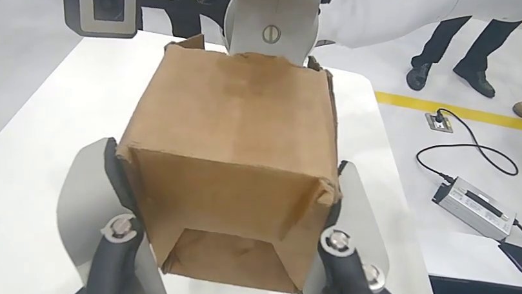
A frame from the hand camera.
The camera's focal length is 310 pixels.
With the wrist camera held in place, toward which side should the power brick at pixel x=473, y=202 be moved to centre it horizontally in the image? Answer: Left
Direction check: does moving the power brick at pixel x=473, y=202 to the carton at pixel x=231, y=141 mean going left or right in the image? Answer: Left
Is the carton at pixel x=231, y=141 more than 6 centimeters wide? Answer: Yep
Answer down or up: on screen, which way is the carton at pixel x=231, y=141 from the power brick at pixel x=473, y=202? Answer: Up
